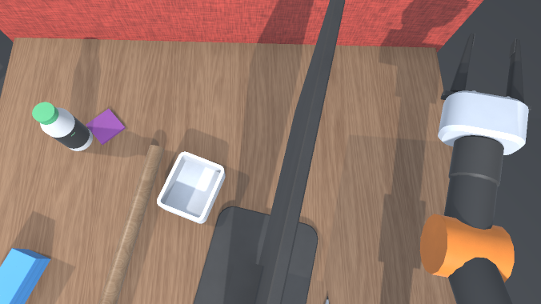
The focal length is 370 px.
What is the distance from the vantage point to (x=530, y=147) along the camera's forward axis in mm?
1585

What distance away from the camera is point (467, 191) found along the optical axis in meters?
0.374

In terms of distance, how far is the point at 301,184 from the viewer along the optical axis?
0.752ft

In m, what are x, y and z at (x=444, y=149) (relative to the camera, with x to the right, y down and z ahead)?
(0.325, -0.005, 0.692)

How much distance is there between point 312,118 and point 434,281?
20.12 inches

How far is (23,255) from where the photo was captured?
0.558 metres

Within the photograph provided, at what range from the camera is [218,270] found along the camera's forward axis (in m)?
0.600

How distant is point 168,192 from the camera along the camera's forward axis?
2.052ft

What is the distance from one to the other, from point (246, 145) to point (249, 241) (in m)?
0.167

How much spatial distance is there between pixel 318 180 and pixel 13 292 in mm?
483

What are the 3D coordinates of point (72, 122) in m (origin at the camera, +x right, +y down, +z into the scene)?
(-0.304, -0.046, 0.581)

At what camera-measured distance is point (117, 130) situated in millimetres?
659

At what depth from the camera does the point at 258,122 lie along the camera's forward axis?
68.5 centimetres

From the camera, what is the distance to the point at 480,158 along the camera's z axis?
378 millimetres

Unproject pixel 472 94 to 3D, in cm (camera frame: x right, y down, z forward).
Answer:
(21.7, -6.2, 39.5)
